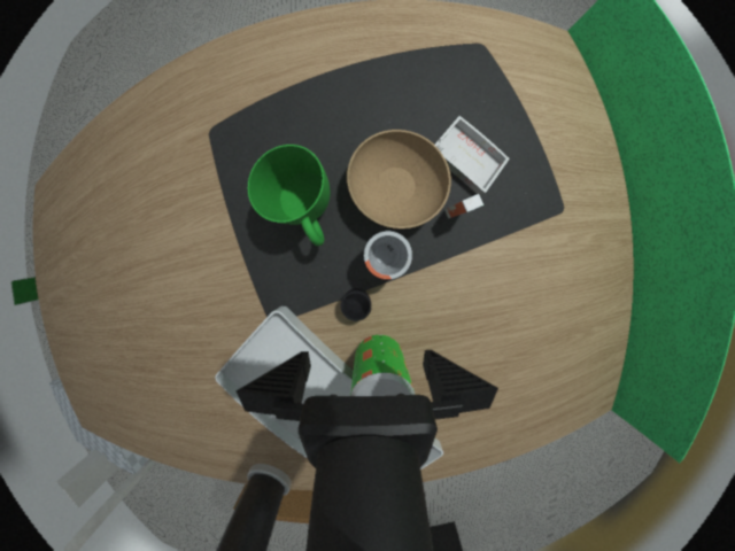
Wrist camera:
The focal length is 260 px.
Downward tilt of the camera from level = 84°
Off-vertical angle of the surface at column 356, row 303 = 90°
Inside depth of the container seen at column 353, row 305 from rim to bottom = 2.7 cm
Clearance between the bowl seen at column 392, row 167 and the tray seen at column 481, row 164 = 1.3 cm
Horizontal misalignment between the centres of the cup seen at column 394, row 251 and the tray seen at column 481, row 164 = 18.3 cm
